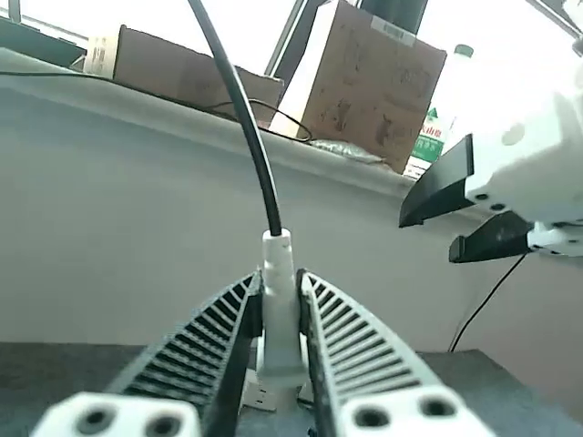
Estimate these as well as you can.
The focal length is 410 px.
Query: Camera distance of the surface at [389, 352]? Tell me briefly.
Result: Somewhere near 88 mm.
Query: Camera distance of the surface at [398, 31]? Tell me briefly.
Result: Somewhere near 554 mm.
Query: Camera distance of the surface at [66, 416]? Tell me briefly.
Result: Somewhere near 67 mm.
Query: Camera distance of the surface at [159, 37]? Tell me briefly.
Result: Somewhere near 367 mm.
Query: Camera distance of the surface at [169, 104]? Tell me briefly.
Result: Somewhere near 377 mm.
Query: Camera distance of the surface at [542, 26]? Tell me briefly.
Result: Somewhere near 1109 mm.
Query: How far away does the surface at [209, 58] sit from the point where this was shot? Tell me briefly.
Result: Approximately 404 mm.
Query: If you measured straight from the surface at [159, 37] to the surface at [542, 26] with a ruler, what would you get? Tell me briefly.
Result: Close to 1145 mm.
